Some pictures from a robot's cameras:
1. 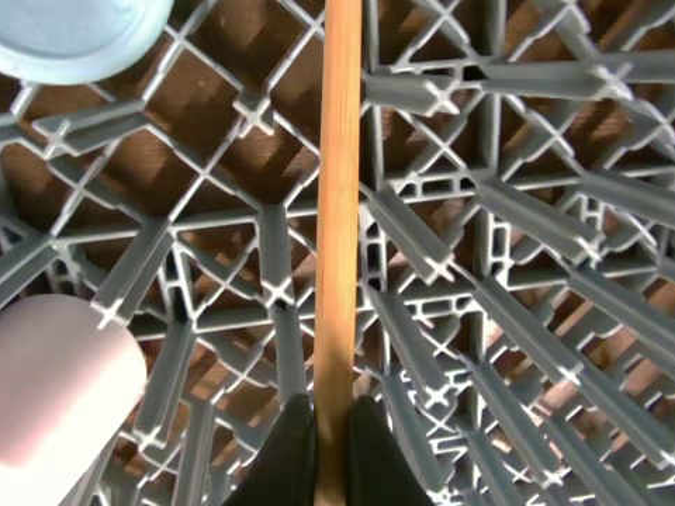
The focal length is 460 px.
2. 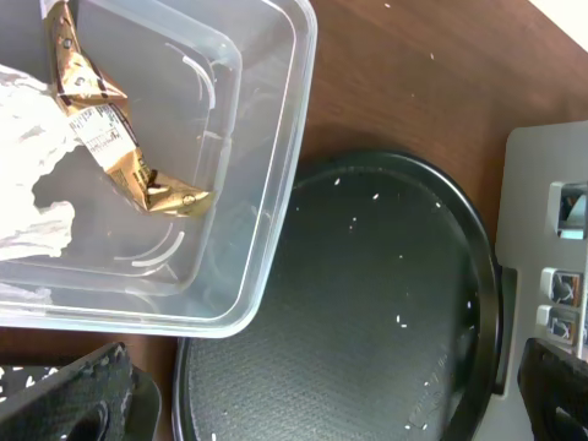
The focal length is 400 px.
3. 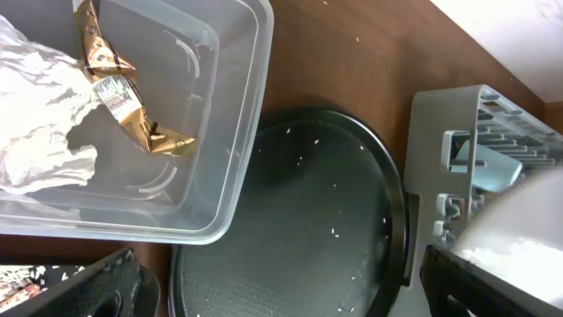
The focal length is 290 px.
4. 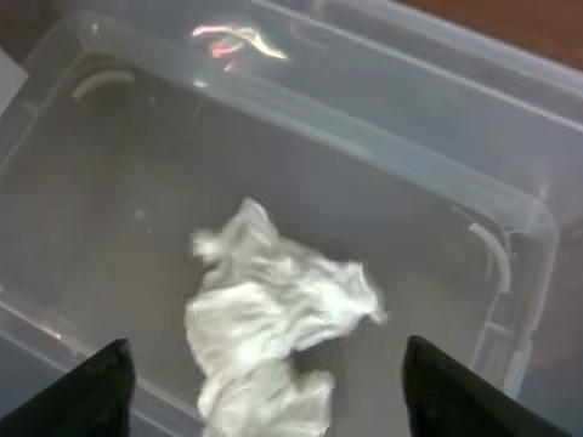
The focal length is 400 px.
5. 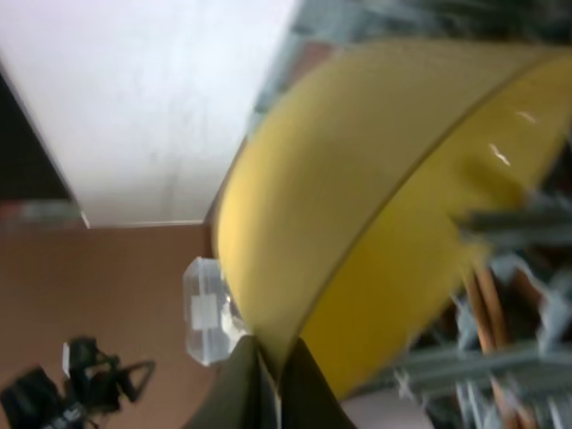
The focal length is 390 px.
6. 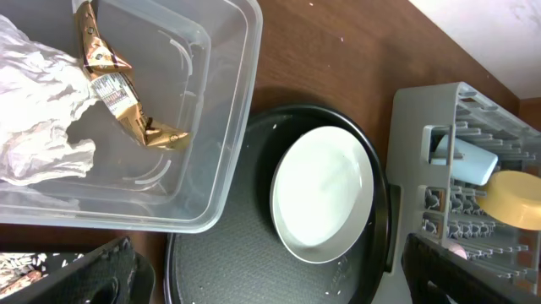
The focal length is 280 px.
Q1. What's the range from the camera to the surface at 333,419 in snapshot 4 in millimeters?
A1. 198 mm

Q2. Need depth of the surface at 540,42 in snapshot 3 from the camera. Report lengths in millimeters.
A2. 598 mm

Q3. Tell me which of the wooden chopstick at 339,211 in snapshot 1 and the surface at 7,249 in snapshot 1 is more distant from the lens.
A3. The surface at 7,249 in snapshot 1

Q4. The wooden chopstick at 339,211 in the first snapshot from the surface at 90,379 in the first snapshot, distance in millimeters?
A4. 153 mm

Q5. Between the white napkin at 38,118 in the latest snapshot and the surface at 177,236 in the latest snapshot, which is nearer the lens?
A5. The white napkin at 38,118 in the latest snapshot

